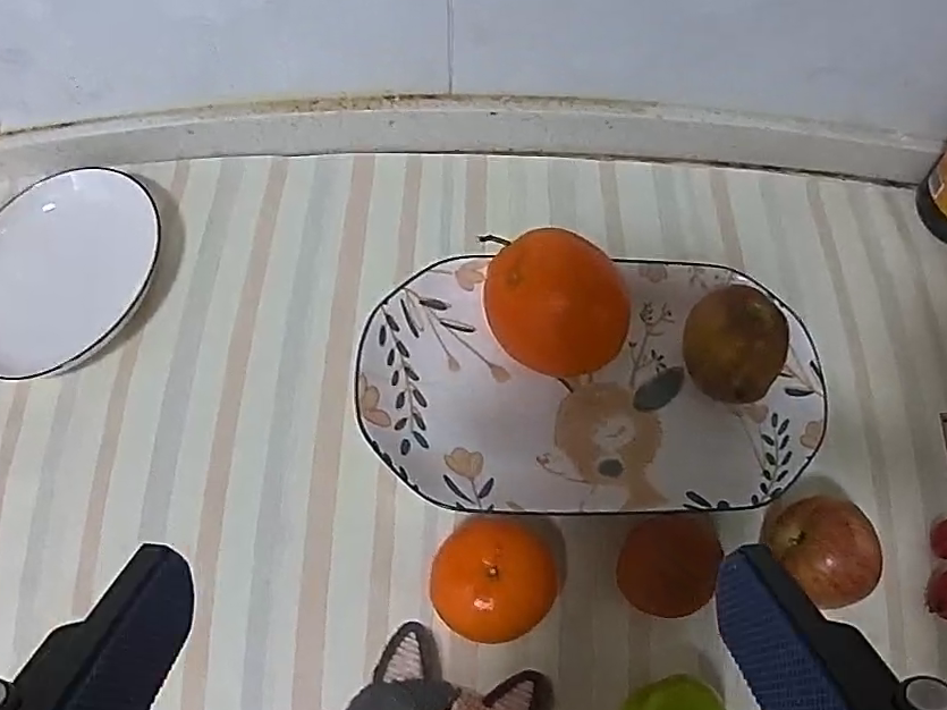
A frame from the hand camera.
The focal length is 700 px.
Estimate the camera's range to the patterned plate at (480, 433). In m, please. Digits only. 0.385
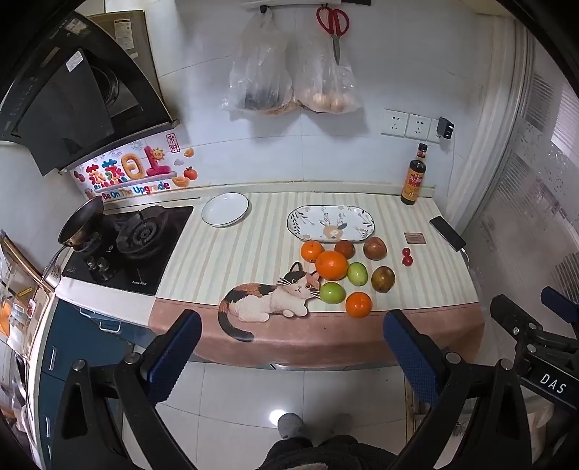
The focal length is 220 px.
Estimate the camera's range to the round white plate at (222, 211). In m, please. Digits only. 0.771
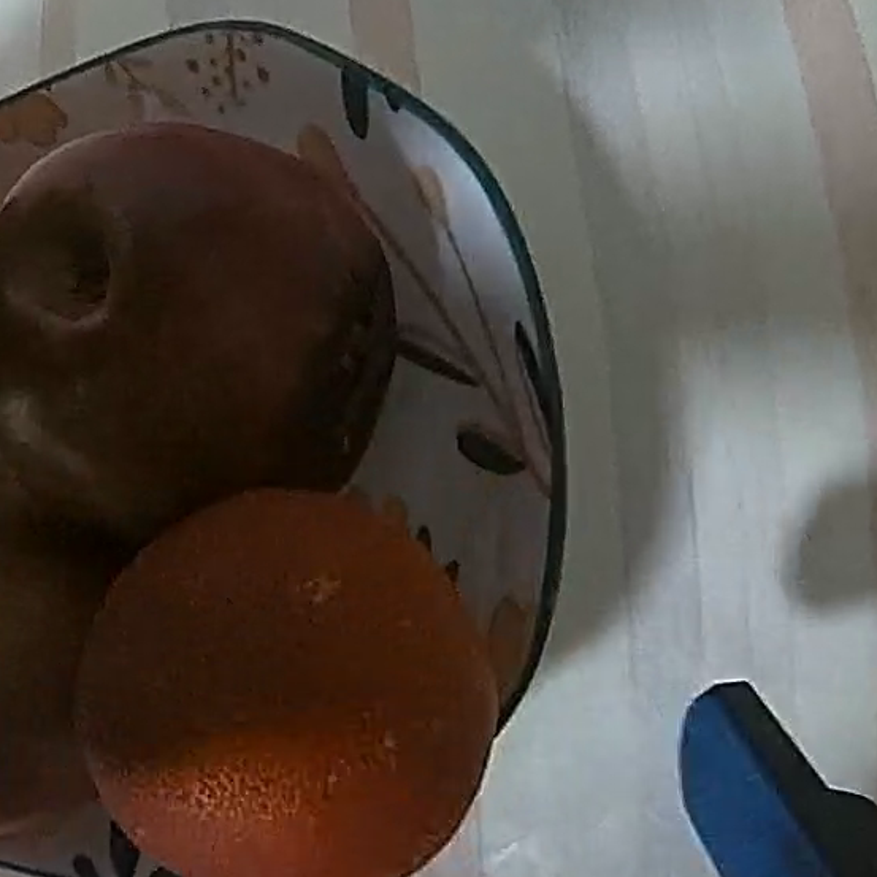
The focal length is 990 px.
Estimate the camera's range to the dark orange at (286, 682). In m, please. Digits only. 0.102
